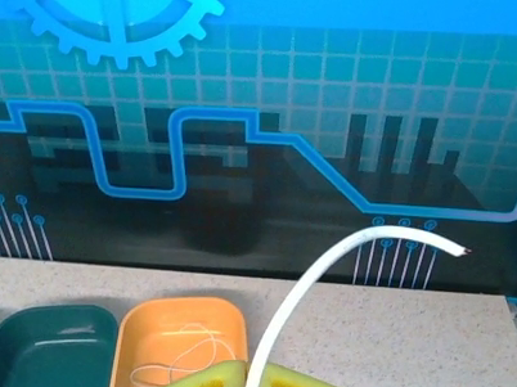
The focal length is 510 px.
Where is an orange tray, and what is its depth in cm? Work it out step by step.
Pixel: (171, 337)
Edge pixels: (114, 361), (240, 313)
Apparent size = √((240 - 114)² + (361 - 313)²) = 135 px
True size ≈ 17.2 cm
Depth = focal length · true size / apparent size = 510 · 17.2 / 135 = 65.0 cm
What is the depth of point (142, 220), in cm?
77.1
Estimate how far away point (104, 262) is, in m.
0.836
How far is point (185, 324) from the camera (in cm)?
71.1
